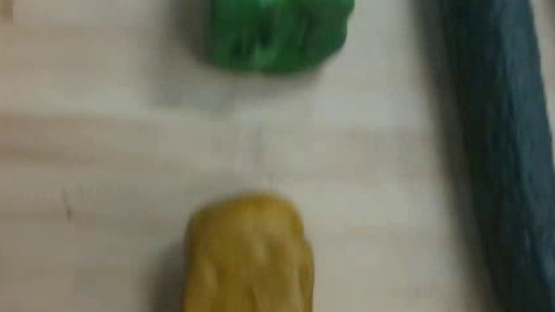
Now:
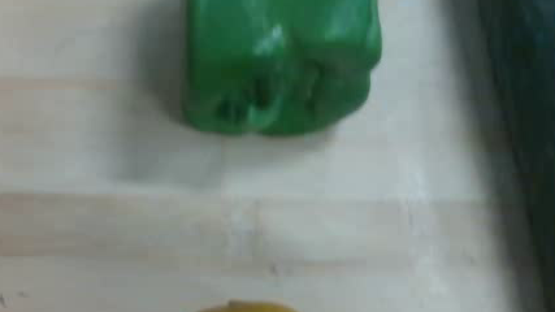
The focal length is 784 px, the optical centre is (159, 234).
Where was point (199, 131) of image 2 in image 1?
[217, 71]
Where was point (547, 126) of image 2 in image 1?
[480, 69]
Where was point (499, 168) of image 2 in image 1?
[446, 104]
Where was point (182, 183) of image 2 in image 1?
[203, 110]
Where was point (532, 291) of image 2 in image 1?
[465, 196]
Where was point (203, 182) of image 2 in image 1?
[219, 110]
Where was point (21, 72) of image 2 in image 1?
[79, 21]
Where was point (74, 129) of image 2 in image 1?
[120, 67]
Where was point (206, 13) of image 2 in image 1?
out of view
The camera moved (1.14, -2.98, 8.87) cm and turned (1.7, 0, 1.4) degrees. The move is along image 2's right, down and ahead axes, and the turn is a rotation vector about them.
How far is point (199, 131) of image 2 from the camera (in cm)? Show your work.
Match in image 1: (217, 71)
Lens distortion: small
Corrected for the turn = (217, 71) rotated by (-1.7, 0, -1.4) degrees = (213, 94)
Parallax in y = 94 − 131 = -37 px
Pixels from centre = 94 − 234 = -140 px
Depth = (focal length × move down − pixels from centre × move ahead) ÷ parallax = (784 × (-2.98) − (-140) × 8.87) ÷ (-37) = (-2336.32 − (-1241.8)) ÷ (-37) = -1094.52 ÷ (-37) = 29.6 cm
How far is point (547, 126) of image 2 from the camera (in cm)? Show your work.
Match in image 1: (480, 69)
Lens distortion: small
Corrected for the turn = (480, 69) rotated by (-1.7, 0, -1.4) degrees = (474, 85)
Parallax in x = 474 − 547 = -73 px
Pixels from centre = 474 − 159 = 315 px
Depth = (focal length × move right − pixels from centre × move ahead) ÷ parallax = (784 × 1.14 − 315 × 8.87) ÷ (-73) = (893.76 − 2794.05) ÷ (-73) = -1900.29 ÷ (-73) = 26.0 cm
